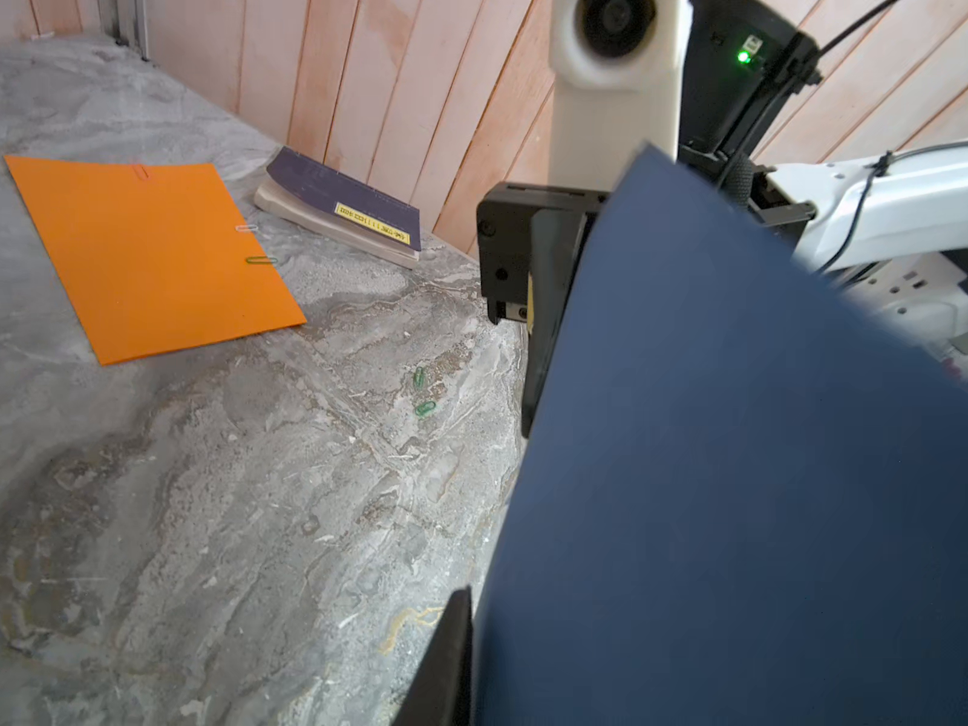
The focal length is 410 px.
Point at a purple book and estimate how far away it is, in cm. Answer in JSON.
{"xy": [319, 185], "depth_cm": 49.1}
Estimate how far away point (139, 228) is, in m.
0.357
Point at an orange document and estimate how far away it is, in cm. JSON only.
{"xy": [149, 250], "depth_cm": 35.0}
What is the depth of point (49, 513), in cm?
23.0
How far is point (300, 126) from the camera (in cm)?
58.5
